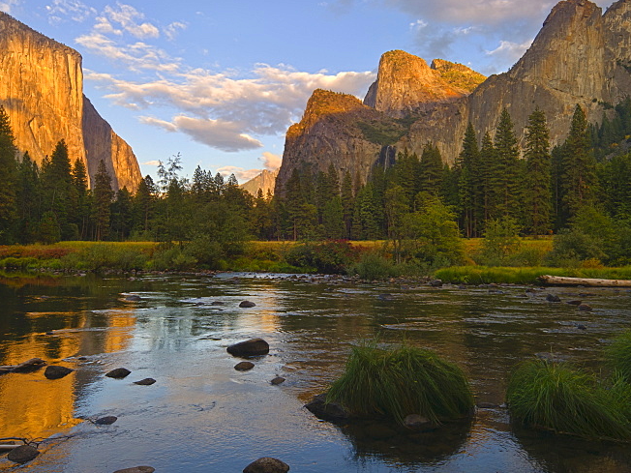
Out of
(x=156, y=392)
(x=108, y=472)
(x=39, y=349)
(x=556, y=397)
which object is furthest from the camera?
(x=39, y=349)

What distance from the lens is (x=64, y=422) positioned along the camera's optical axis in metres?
9.06

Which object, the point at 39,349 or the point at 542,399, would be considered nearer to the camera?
the point at 542,399

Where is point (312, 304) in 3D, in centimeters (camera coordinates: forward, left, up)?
(2671, 16, -361)

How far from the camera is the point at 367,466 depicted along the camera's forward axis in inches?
287

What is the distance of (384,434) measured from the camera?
852cm

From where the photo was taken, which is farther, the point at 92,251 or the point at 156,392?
the point at 92,251

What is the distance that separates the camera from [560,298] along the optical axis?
28152 millimetres

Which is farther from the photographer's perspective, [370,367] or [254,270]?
[254,270]

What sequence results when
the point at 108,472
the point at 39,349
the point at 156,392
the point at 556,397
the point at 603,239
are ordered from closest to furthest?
the point at 108,472, the point at 556,397, the point at 156,392, the point at 39,349, the point at 603,239

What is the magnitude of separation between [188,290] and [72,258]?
85.8 feet

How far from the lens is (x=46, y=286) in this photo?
35286 mm

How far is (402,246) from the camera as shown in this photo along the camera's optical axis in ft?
165

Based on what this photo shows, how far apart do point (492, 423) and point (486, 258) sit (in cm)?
4103

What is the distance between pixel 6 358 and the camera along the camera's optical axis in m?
13.7

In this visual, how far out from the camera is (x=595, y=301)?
87.9 feet

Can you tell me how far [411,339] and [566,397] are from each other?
7.57 meters

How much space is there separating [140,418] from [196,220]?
48.4m

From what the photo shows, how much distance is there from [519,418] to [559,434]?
0.74 meters

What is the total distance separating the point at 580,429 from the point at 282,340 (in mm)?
10318

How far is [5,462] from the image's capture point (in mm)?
7356

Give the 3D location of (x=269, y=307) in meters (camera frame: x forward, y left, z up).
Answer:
(25.63, 2.34, -3.60)

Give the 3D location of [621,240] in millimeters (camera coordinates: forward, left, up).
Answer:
(46753, -29487, -360)
